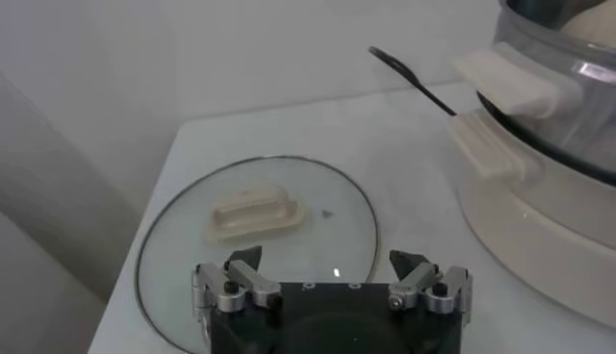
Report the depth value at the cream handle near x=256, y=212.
13 in.
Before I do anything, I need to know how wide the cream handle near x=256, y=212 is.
2 in.
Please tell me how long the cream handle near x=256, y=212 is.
4 in.
